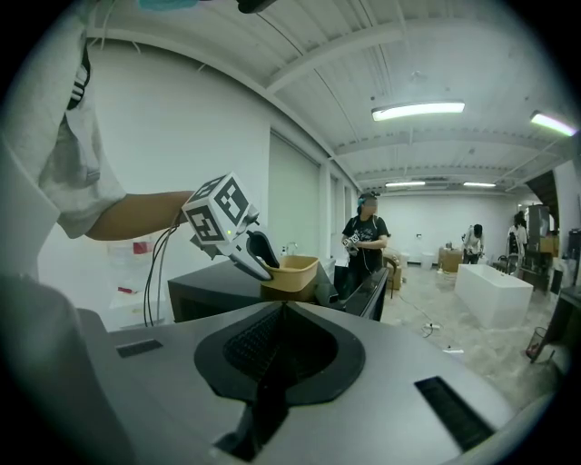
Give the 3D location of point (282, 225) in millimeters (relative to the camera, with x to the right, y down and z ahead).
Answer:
(-87, -116, 1782)

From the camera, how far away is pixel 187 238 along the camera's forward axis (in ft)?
2.691

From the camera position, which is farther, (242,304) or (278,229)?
(278,229)

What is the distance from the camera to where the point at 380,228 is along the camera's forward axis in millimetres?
1239

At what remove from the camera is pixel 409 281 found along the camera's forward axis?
8.093ft

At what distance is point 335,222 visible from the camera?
3259mm

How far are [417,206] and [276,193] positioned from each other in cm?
438.8

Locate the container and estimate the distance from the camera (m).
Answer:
(293, 272), 0.253 m

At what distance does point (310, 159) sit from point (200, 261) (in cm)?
233.7

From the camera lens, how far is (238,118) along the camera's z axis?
103.3 cm

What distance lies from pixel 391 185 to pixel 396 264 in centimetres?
231.4

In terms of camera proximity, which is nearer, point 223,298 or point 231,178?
point 231,178

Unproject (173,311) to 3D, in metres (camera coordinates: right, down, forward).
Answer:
(-0.277, 0.183, 0.247)

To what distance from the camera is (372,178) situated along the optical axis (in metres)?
3.224

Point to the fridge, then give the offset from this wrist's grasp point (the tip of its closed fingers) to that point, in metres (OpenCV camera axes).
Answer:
(213, 289), offset (-0.140, 0.053, 0.132)

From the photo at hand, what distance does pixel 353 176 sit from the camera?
338.8cm

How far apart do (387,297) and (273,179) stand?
255.0cm

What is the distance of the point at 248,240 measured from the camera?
247 millimetres

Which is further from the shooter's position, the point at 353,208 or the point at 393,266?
the point at 353,208
